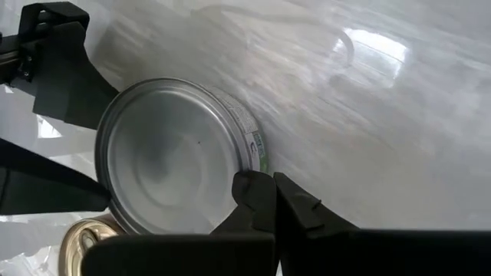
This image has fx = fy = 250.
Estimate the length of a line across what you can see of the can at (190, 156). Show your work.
Real span ≈ 9.1 cm
Edges: (95, 156), (265, 156)
Apparent span = 265 − 95 = 170 px
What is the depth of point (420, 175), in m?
0.103
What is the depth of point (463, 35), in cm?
9.2
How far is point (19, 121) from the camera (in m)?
0.236
